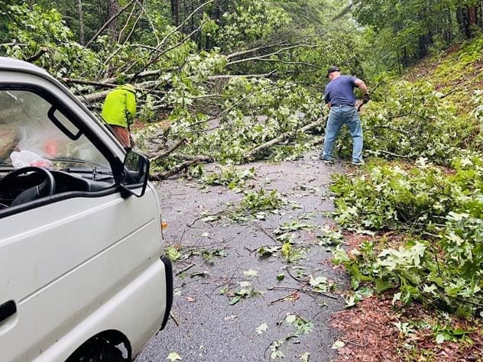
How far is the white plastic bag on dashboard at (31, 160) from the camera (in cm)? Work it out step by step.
Endpoints: (11, 162), (51, 162)
True span ≈ 25.8 cm
Apparent span = 51 − 11 = 40 px
Focal length ≈ 390 px
Depth = focal length × true span ÷ apparent span = 390 × 25.8 ÷ 40 = 251.6 cm
